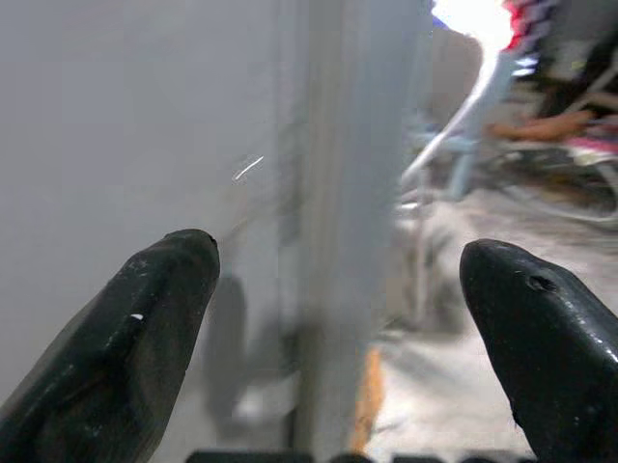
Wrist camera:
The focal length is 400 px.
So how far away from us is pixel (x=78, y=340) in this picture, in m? 0.059
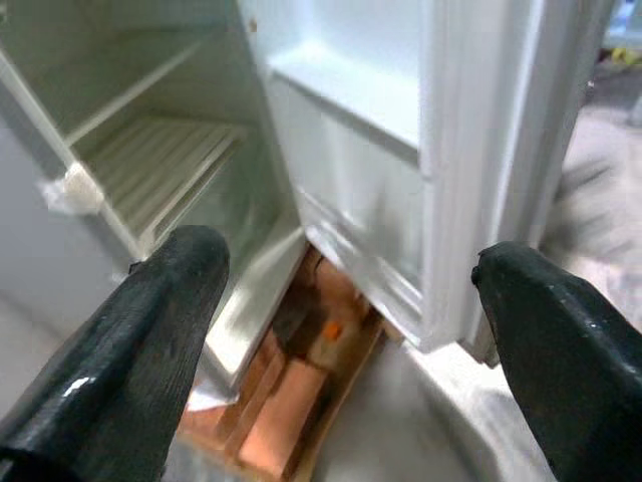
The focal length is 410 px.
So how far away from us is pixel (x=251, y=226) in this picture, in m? 0.774
